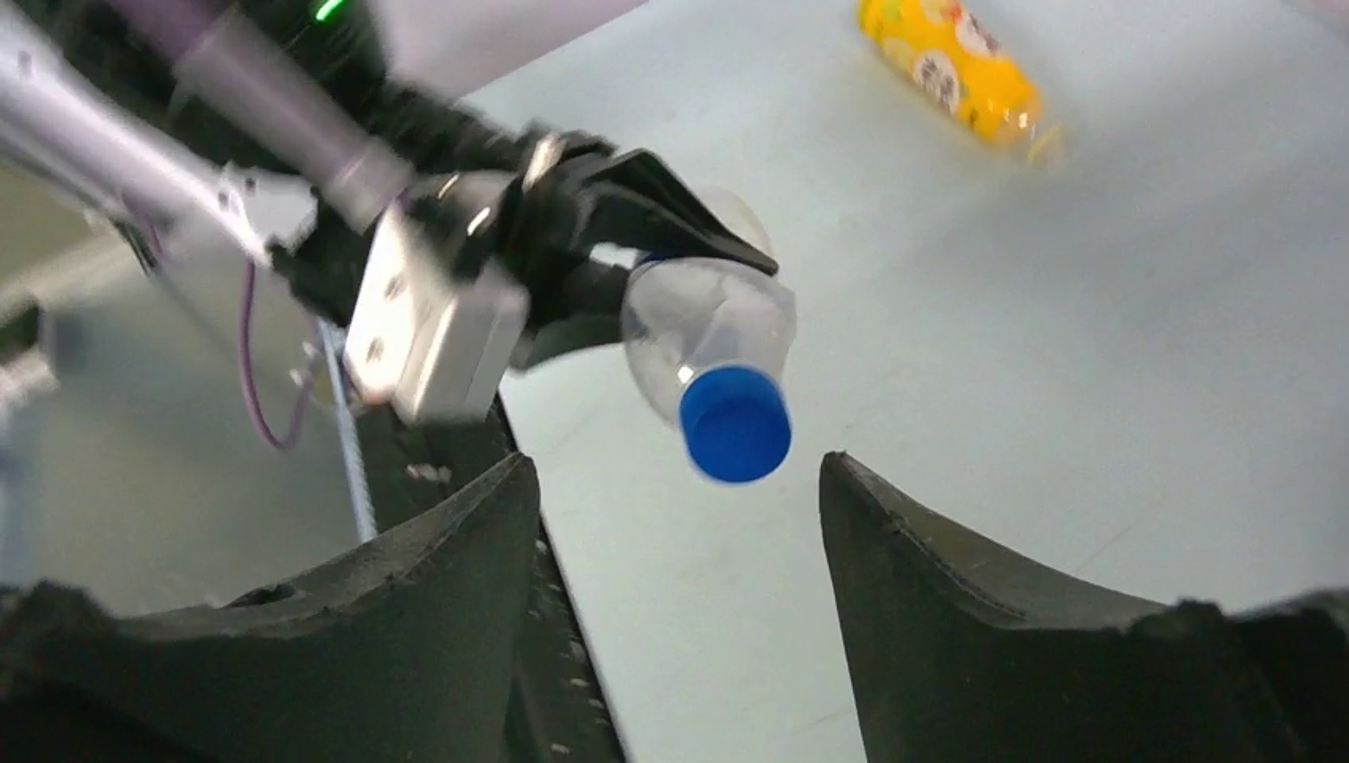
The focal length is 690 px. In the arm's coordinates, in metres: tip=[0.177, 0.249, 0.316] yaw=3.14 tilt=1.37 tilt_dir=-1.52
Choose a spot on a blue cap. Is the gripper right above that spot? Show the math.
Blue cap: at (732, 409)
Where the gripper would land: (809, 638)
Error right in the picture ≈ 0.008 m (as if seen from straight overhead; perspective puts the point's pixel left of the landing spot)
Error up in the picture ≈ 0.026 m
Picture right, in the arm's axes = (cos(yaw), sin(yaw)) = (cos(3.14), sin(3.14)) = (-1.000, 0.002)
Picture up, in the arm's axes = (-sin(yaw), cos(yaw)) = (-0.002, -1.000)
Move = error right × picture right + error up × picture up = 0.008 × (-1.000, 0.002) + 0.026 × (-0.002, -1.000) = (-0.008, -0.026) m
Target = tip + move = (0.177, 0.249) + (-0.008, -0.026) = (0.169, 0.223) m
Length of the move = √((-0.008)² + (-0.026)²) = 0.027 m
Lined up (within 0.02 m)? 0.027 ≥ 0.02, so no
